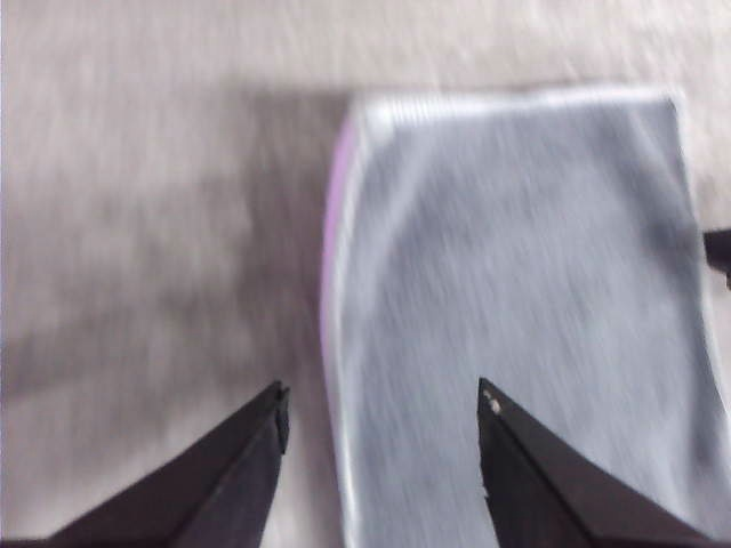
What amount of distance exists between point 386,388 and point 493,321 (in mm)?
53

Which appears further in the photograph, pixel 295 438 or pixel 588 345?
pixel 588 345

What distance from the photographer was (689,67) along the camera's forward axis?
29.3cm

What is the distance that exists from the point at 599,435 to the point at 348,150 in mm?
160

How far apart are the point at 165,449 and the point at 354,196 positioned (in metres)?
0.091

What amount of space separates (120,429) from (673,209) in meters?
0.269

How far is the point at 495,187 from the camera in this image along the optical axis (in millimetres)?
202

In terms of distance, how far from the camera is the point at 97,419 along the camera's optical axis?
0.410 ft

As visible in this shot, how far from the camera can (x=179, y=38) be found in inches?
5.61

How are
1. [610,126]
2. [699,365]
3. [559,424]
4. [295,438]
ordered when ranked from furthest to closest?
1. [699,365]
2. [610,126]
3. [559,424]
4. [295,438]

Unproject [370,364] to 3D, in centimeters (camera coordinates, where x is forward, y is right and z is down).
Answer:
(16.6, -0.3, 2.9)

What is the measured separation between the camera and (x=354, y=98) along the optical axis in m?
0.171

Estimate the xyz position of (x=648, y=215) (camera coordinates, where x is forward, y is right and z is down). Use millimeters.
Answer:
(259, 133, -29)

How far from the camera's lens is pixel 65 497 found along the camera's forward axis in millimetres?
120

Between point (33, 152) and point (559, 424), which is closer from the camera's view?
point (33, 152)

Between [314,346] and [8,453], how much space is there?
0.077 metres

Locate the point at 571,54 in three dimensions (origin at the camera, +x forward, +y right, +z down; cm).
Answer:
(23.5, 8.6, -9.9)

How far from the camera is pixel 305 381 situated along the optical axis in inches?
6.06

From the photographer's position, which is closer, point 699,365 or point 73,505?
point 73,505

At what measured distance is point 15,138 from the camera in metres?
0.120

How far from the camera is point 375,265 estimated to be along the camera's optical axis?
6.70 inches

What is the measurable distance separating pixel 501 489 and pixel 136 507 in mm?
67

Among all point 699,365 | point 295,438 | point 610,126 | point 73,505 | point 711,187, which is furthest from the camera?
point 711,187
